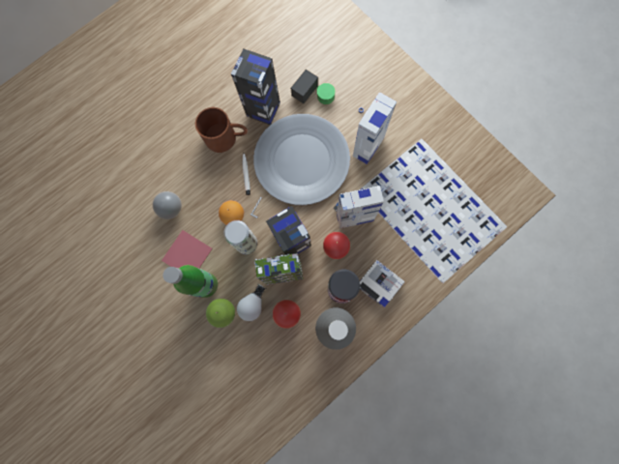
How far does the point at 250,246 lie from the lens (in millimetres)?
929

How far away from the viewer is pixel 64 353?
3.157 feet

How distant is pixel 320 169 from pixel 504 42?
139.7cm

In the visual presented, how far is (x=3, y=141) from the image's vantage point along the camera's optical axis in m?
1.077

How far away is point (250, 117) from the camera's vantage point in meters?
1.068

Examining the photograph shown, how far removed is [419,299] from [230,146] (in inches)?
23.25

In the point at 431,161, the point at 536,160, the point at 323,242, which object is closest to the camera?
the point at 323,242

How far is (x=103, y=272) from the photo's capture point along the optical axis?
0.999 metres

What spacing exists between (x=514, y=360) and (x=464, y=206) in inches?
35.85

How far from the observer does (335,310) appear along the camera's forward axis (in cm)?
77.0

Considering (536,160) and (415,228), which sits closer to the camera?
(415,228)

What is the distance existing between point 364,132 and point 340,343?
1.450 feet

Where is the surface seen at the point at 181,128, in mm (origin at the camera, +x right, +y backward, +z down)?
(-329, -1071, -267)

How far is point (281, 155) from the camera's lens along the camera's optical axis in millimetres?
1044

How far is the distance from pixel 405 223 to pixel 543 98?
4.173 feet

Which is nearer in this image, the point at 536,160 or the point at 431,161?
the point at 431,161

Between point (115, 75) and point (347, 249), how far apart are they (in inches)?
30.38

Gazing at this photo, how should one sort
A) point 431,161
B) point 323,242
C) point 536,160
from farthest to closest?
point 536,160 > point 431,161 > point 323,242

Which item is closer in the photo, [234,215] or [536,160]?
[234,215]

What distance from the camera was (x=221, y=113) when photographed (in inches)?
39.71

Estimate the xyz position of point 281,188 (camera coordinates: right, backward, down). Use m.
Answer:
(-0.067, -1.019, -0.108)

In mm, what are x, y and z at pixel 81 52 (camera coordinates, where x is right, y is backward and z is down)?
(-615, -1125, -484)

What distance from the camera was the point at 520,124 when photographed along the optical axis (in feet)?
5.909
